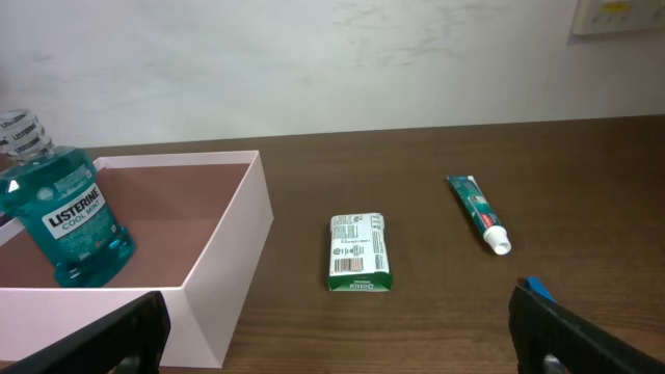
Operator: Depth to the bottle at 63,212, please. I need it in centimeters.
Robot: Approximately 29.9 centimeters.
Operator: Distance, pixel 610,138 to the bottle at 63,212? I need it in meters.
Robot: I'd say 0.711 meters.
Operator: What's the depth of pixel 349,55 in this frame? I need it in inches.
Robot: About 21.7 inches.
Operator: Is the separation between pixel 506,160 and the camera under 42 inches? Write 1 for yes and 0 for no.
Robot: 1
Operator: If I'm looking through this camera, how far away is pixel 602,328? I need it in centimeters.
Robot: I'd say 25.8 centimeters.
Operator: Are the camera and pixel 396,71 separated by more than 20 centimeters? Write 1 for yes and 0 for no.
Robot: 1
